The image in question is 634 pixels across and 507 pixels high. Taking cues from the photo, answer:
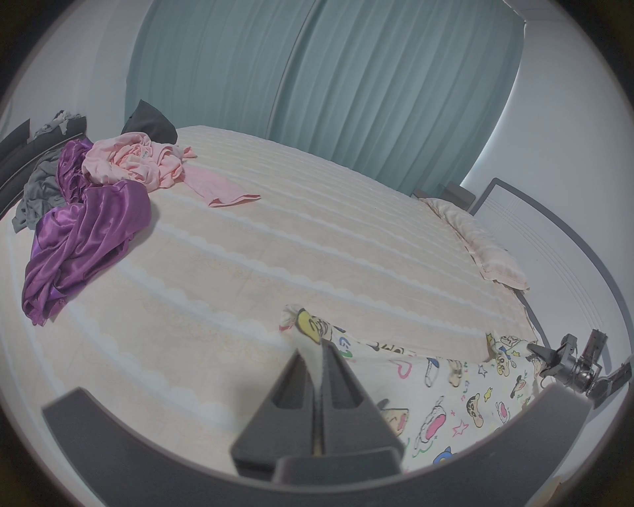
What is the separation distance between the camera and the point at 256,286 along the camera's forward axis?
0.594ft

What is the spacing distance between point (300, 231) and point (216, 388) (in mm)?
239

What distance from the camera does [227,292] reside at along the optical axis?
6.44 inches

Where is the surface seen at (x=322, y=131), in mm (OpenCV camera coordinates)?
(45, -850, 1035)

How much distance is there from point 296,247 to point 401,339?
0.189 meters

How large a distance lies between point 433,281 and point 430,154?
129.1cm

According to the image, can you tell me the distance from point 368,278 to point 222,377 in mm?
219

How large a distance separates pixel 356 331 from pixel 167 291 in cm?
20.3

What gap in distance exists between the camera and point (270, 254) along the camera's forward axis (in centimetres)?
22.3

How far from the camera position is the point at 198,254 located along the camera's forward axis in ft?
0.597

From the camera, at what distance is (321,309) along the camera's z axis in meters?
0.187

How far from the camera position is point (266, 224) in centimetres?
26.7

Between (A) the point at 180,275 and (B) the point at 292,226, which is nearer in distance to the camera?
(A) the point at 180,275

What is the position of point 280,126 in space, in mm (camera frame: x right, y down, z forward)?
(-247, -891, 1024)

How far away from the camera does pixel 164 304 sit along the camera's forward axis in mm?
127

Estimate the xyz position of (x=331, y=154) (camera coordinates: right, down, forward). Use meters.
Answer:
(0.111, -0.718, 1.132)

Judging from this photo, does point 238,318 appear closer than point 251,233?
Yes

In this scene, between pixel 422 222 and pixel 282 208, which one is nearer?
pixel 282 208

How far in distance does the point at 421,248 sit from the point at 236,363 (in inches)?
18.49

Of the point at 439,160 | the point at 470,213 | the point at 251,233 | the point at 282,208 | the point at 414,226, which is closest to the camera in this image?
the point at 251,233

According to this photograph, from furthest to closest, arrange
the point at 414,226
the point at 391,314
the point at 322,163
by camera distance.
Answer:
the point at 322,163, the point at 414,226, the point at 391,314

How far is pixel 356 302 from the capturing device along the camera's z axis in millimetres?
209

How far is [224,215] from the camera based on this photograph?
0.820ft
